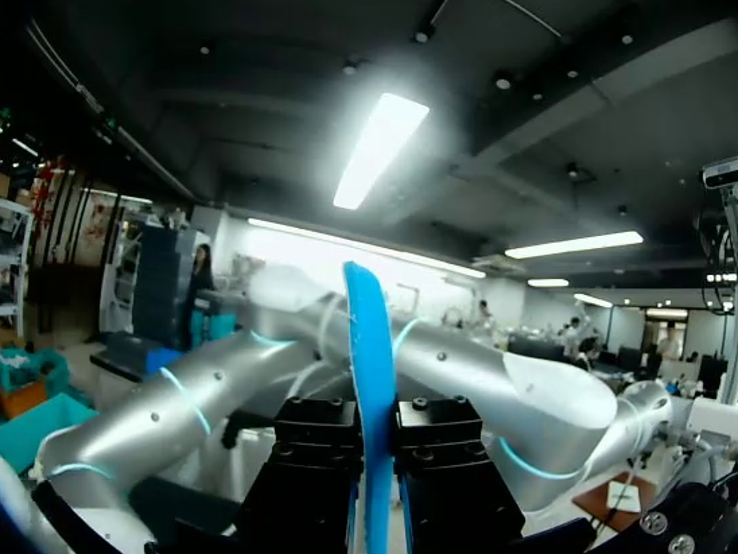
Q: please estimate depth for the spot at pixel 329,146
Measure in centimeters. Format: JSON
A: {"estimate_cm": 335.6}
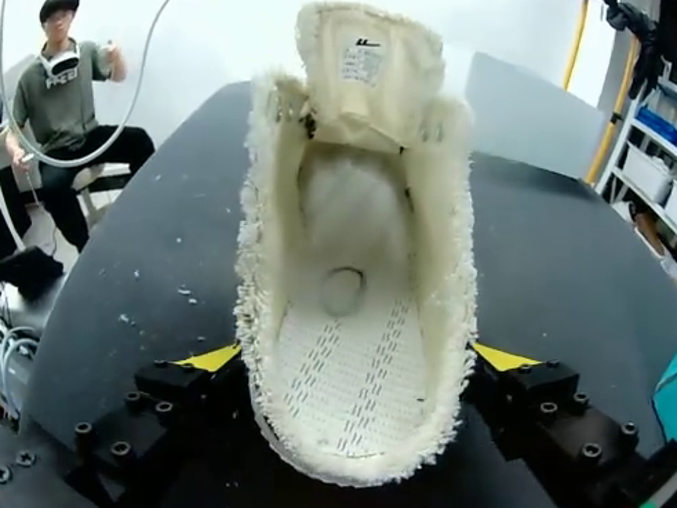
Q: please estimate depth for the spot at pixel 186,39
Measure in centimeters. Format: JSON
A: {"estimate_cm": 108.3}
